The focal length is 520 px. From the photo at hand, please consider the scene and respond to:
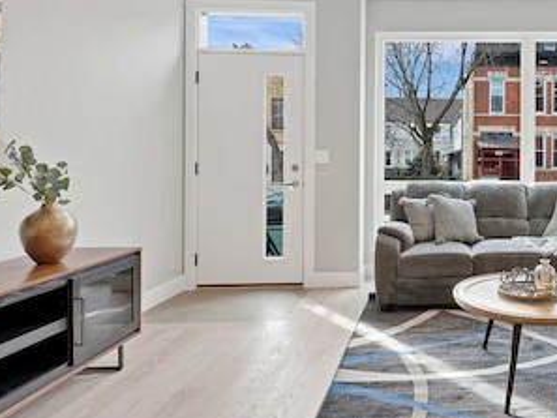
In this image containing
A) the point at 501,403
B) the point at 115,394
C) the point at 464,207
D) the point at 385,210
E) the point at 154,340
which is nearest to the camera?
the point at 501,403

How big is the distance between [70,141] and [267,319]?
1.73 m

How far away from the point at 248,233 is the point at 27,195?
6.65 feet

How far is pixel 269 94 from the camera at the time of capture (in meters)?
4.58

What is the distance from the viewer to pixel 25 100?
295cm

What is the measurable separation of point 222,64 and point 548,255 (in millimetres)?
3104

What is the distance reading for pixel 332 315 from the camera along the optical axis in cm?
384

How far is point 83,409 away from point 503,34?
14.5ft

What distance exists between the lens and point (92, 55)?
341 centimetres

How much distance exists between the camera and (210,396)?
2.71 meters

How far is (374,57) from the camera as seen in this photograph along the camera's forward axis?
4.87m

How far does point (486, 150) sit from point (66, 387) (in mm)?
3881

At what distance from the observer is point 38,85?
3024mm

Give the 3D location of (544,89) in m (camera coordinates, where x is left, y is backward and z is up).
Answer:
(-2.61, -4.67, 1.17)

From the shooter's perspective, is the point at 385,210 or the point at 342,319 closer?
the point at 342,319

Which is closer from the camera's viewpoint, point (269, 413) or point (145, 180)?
point (269, 413)

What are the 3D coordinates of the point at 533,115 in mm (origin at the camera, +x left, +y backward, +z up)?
(-2492, -4695, 907)

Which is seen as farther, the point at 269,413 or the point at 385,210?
the point at 385,210

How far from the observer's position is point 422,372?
2.79m

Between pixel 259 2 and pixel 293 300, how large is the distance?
254cm

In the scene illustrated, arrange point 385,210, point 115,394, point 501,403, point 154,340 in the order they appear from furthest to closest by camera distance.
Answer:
point 385,210 → point 154,340 → point 115,394 → point 501,403

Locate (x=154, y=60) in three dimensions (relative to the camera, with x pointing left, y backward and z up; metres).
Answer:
(0.92, -4.15, 1.16)

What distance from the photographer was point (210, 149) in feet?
15.3
